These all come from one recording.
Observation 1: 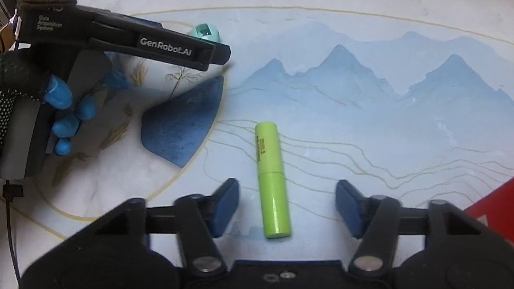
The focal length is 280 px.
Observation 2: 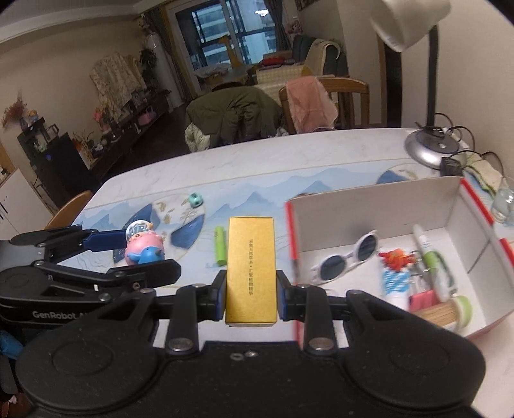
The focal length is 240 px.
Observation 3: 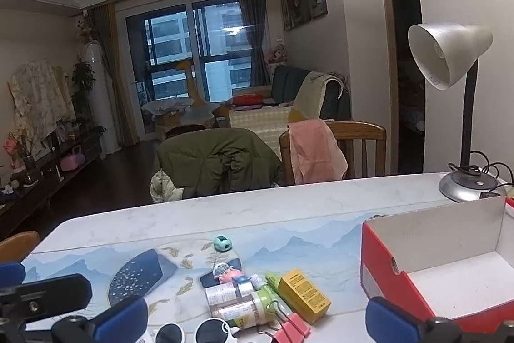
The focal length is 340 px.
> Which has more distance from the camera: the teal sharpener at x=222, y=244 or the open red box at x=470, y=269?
Of the open red box at x=470, y=269 and the teal sharpener at x=222, y=244, the camera is farther from the teal sharpener.
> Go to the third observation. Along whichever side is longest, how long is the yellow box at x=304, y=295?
The physical length of the yellow box at x=304, y=295 comes to roughly 0.075 meters.
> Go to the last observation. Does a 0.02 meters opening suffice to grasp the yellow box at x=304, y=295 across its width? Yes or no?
no
